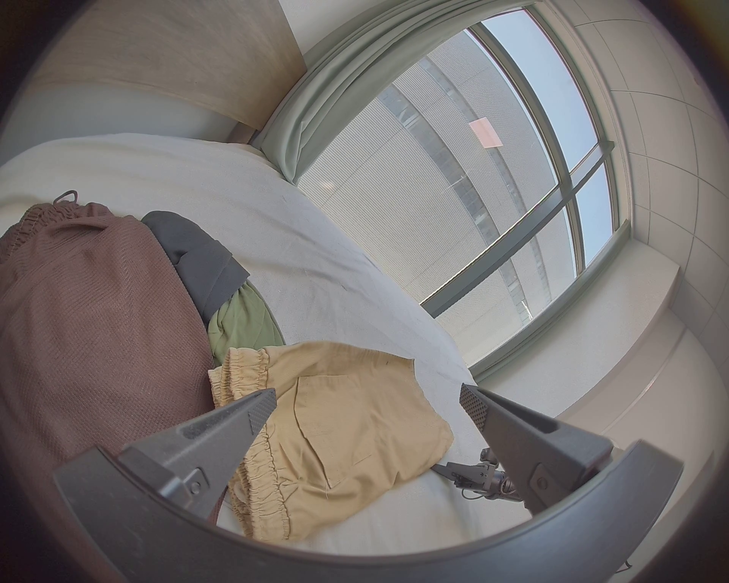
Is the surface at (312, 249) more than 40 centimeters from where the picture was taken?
Yes
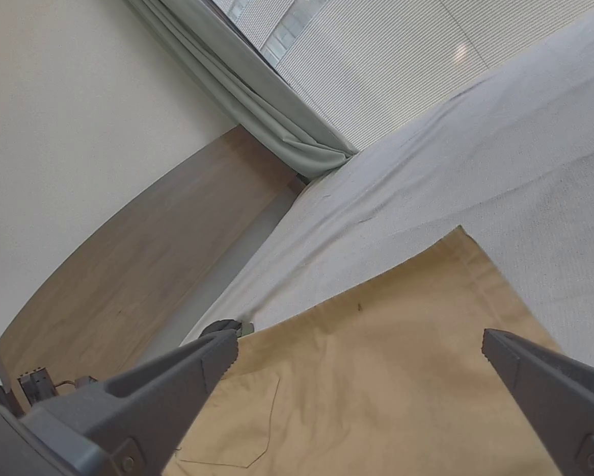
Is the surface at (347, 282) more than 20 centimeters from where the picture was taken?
Yes
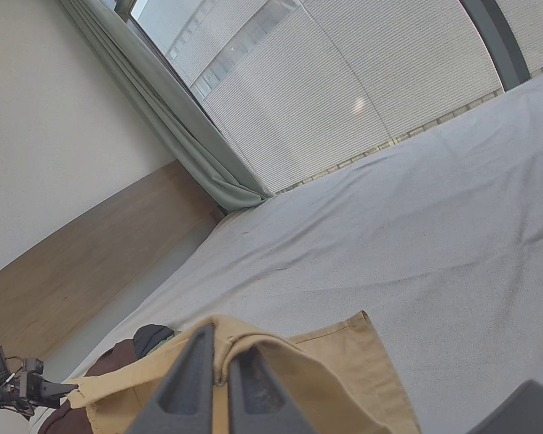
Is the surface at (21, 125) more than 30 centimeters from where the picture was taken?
Yes
